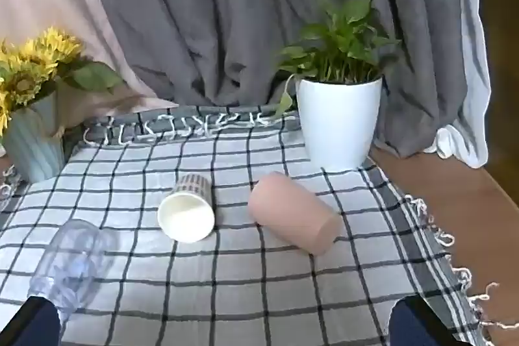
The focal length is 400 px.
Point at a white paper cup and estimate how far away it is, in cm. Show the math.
Location: (187, 210)
Endpoints: (157, 212), (212, 206)
Size in the image = √((212 − 157)² + (212 − 206)²) = 55 px
Actual size ≈ 7.1 cm
Depth = focal length × actual size / size in the image = 400 × 7.1 / 55 = 51.6 cm
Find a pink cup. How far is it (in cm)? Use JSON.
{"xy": [294, 221], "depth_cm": 46.7}
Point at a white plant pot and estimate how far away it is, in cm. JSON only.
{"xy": [338, 125], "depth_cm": 58.2}
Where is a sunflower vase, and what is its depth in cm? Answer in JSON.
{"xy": [36, 145], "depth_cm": 66.5}
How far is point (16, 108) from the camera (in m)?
0.556
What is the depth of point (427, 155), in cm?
64.9
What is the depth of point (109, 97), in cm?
78.9
